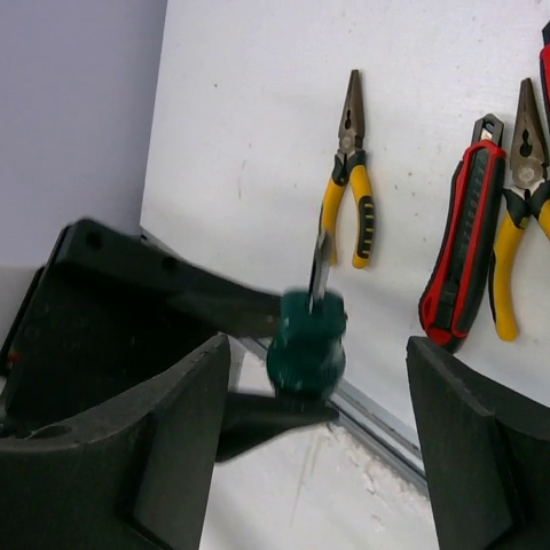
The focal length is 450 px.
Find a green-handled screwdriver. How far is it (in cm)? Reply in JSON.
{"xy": [305, 361], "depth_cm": 18.1}
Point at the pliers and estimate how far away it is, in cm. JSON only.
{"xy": [531, 194], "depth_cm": 27.1}
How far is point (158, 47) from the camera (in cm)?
68.1
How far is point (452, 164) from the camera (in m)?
0.319
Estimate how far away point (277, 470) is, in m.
0.468
